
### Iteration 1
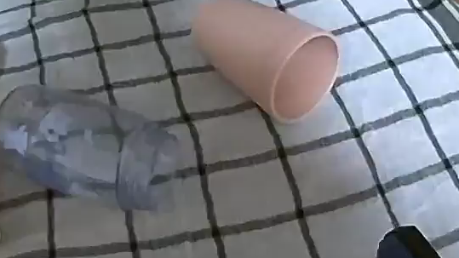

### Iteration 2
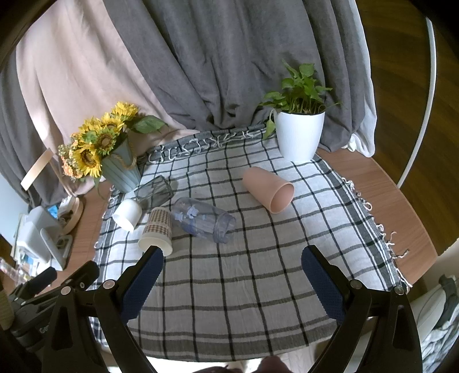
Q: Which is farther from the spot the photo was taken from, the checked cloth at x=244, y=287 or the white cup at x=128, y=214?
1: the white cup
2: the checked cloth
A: 1: the white cup
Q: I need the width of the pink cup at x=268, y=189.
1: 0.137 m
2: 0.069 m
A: 2: 0.069 m
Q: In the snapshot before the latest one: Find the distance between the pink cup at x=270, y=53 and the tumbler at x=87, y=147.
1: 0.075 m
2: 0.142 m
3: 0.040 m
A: 2: 0.142 m
